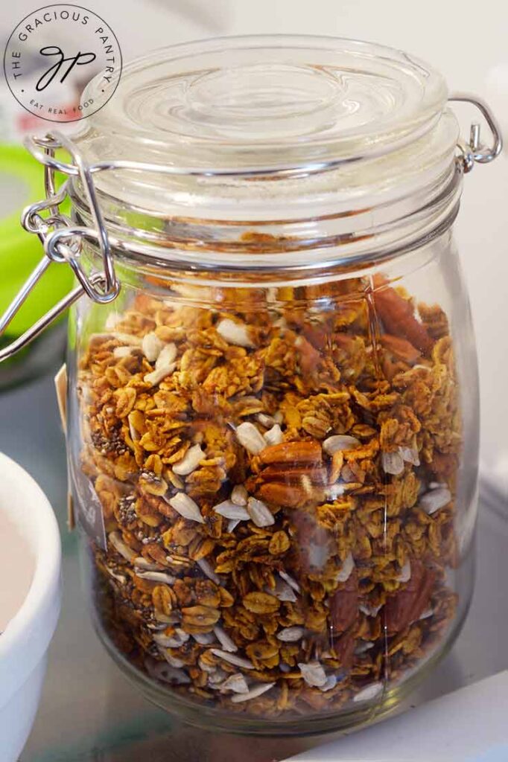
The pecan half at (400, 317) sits 39.4 centimetres from the camera.
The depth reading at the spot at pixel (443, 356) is 40.0 centimetres.
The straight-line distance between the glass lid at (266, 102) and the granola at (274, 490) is 10.6 centimetres.
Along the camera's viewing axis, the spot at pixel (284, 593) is 38.2 centimetres out.
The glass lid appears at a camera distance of 39.8 centimetres.
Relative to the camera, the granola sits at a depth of 37.4 centimetres.
